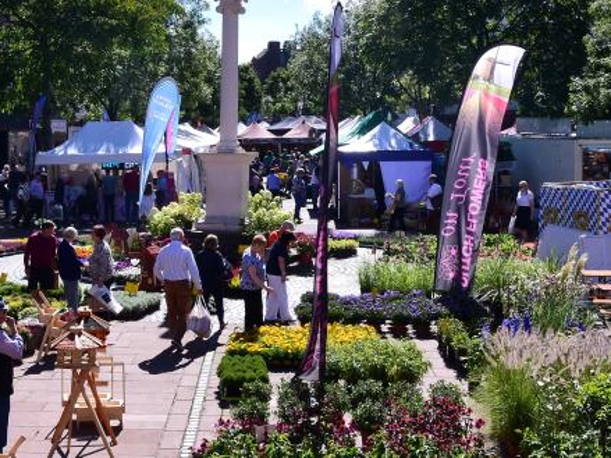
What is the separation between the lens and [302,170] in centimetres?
3767

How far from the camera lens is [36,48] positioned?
123ft

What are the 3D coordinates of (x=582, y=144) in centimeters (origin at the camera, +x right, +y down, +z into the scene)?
(712, -220, 3178)

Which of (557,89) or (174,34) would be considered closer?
(557,89)

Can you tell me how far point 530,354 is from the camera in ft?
30.5

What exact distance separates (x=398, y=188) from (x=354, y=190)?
8.95ft

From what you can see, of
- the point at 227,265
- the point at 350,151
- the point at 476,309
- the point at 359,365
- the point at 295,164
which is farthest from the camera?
the point at 295,164

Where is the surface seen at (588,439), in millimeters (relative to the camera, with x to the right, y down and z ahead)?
(1798, 1349, 7877)

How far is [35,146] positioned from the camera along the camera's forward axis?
38.0m

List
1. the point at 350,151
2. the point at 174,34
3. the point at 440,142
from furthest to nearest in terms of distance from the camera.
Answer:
the point at 174,34, the point at 440,142, the point at 350,151

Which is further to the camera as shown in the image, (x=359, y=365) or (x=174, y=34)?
(x=174, y=34)

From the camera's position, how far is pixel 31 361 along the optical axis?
13.2 metres

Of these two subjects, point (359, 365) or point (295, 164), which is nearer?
point (359, 365)

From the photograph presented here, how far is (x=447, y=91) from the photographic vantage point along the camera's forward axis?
4480 centimetres

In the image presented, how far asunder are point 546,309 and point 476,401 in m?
3.21

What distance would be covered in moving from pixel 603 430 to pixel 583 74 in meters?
27.3

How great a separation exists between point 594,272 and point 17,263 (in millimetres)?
10946

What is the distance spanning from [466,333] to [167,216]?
9.55 m

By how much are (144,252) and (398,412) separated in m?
10.7

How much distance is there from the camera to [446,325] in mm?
13514

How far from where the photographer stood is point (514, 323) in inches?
487

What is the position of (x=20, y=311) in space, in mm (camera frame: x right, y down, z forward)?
(-3703, 1072, 15116)

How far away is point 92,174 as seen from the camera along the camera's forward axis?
1282 inches
